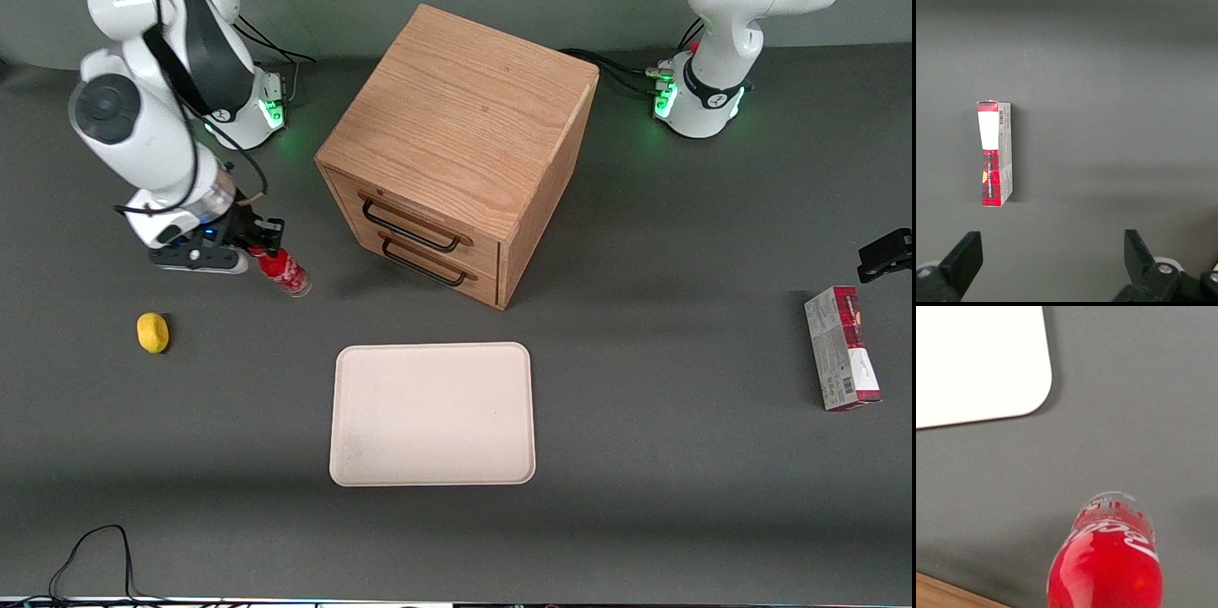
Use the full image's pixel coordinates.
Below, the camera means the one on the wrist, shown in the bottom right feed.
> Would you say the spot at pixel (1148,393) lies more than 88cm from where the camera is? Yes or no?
no
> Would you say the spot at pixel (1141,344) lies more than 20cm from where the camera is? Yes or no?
yes
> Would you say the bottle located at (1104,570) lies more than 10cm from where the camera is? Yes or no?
yes
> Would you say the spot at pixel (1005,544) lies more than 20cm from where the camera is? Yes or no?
yes
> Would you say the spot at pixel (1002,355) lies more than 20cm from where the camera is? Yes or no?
yes
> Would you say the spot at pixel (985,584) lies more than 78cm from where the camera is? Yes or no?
no
